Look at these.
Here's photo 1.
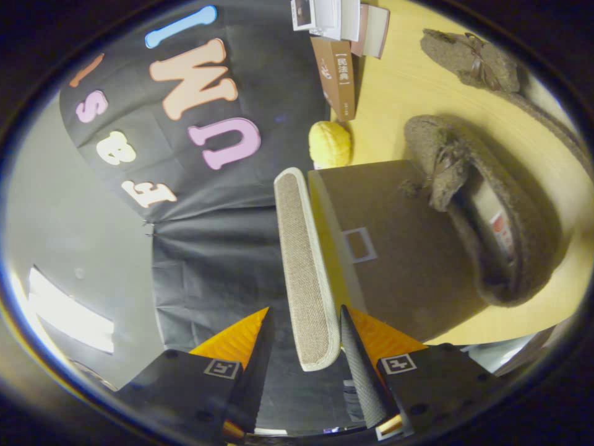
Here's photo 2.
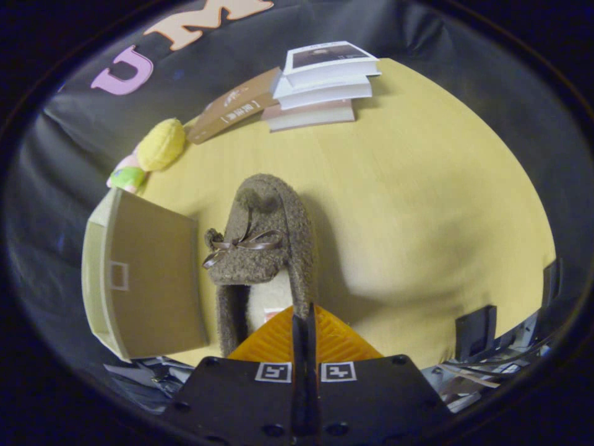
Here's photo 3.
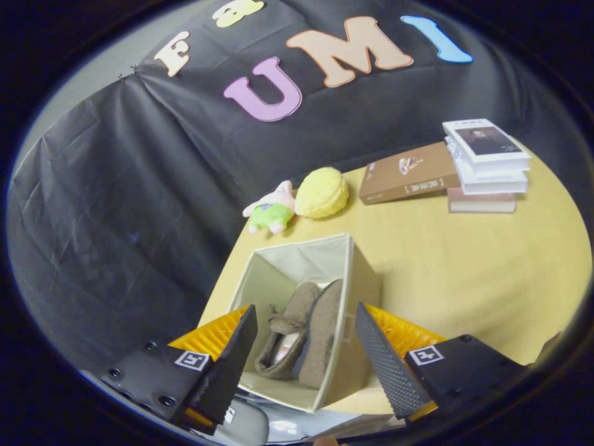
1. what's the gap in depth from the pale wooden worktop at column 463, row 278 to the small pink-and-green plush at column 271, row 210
about 399 mm
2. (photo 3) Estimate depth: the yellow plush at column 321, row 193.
about 551 mm
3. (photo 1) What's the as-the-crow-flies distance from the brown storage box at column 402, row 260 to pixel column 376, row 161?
about 324 mm
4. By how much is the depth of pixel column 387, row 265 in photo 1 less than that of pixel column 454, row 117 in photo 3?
327 mm
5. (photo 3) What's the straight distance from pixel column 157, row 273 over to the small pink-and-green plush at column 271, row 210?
about 626 mm
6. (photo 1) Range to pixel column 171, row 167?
about 941 mm
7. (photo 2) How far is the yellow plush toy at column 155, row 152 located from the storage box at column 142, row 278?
about 409 mm
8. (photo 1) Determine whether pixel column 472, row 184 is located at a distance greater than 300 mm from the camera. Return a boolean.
false
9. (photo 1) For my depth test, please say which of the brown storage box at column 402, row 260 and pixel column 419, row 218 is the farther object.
pixel column 419, row 218
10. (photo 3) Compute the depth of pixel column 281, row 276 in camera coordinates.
about 416 mm
